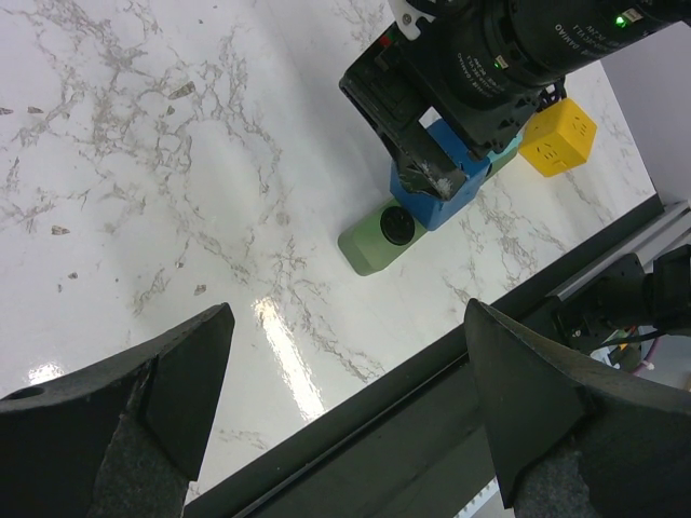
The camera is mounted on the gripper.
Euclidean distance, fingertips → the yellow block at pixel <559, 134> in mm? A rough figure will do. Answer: 438
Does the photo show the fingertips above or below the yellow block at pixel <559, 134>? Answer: below
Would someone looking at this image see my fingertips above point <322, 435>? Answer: yes
